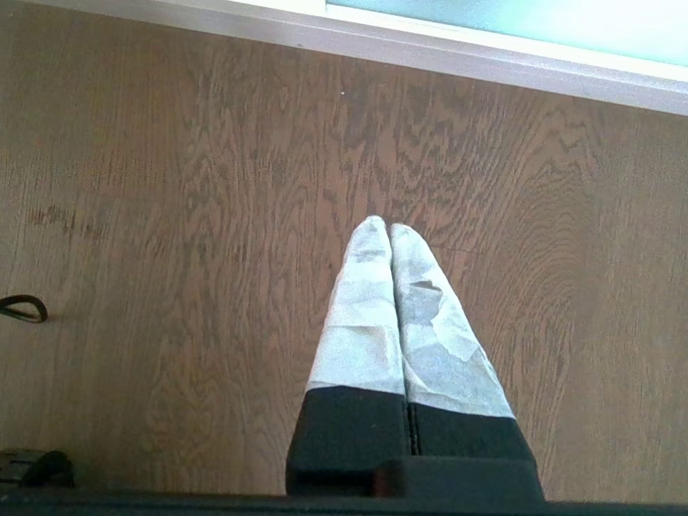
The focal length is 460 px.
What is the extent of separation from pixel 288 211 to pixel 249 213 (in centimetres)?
4.9

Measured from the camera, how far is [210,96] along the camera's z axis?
566mm

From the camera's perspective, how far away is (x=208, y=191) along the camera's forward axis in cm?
56.7

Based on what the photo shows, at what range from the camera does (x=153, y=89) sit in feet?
1.847

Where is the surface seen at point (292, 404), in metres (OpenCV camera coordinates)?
(-0.064, 0.183, 0.573)

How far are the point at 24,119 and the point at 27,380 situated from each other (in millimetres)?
322

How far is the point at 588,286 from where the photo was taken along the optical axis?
0.590 m

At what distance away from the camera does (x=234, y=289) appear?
22.41 inches

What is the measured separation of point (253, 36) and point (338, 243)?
0.274 m

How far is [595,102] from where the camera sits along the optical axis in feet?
1.901

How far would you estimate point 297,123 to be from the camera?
1.869ft

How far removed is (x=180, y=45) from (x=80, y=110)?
0.147 m

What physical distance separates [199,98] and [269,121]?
0.091 meters

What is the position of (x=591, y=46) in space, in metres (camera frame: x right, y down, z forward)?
(0.263, -0.225, 0.483)

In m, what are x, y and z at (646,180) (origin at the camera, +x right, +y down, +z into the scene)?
(0.392, -0.100, 0.588)

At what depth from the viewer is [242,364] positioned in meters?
0.571

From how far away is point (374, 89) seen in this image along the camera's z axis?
0.572 m

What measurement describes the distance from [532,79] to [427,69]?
0.424ft
